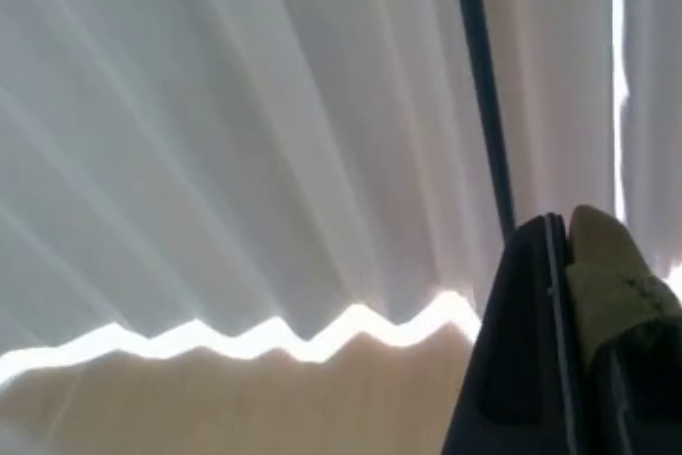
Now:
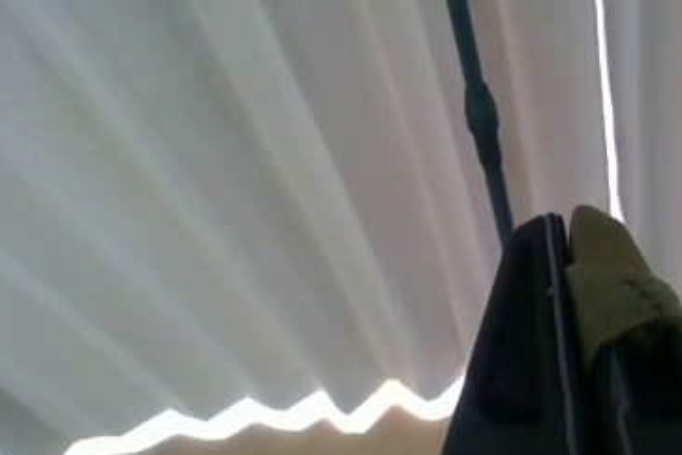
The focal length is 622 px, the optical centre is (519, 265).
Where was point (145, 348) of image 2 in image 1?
[75, 242]
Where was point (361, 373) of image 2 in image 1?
[325, 296]
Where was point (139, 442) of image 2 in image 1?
[76, 355]
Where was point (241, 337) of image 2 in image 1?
[185, 235]
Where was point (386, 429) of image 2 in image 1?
[349, 357]
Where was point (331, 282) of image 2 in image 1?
[287, 170]
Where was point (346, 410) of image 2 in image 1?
[305, 337]
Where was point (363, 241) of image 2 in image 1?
[322, 113]
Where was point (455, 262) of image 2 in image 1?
[430, 149]
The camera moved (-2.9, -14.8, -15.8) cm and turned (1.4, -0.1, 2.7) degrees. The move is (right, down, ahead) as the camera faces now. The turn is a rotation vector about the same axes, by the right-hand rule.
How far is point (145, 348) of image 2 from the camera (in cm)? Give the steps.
In image 1: (75, 242)
Lens distortion: small
With the camera's turn undone = (75, 242) rotated by (-1.4, 0.1, -2.7) degrees = (76, 278)
Disparity in y = 278 - 348 = -70 px
Pixels from centre = 278 - 265 = 13 px
Depth = (focal length · move down - pixels from centre · move ahead) / disparity = (622 · (-14.8) - 13 · (-15.8)) / (-70) = (-9205.6 - (-205.4)) / (-70) = -9000.2 / (-70) = 128.6 cm
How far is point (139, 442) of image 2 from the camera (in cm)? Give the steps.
In image 1: (76, 355)
Lens distortion: small
With the camera's turn undone = (76, 355) rotated by (-1.4, 0.1, -2.7) degrees = (81, 391)
Disparity in x = 81 - 139 = -58 px
Pixels from centre = 81 - 519 = -438 px
Depth = (focal length · move right - pixels from centre · move ahead) / disparity = (622 · (-2.9) - (-438) · (-15.8)) / (-58) = (-1803.8 - 6920.4) / (-58) = -8724.2 / (-58) = 150.4 cm
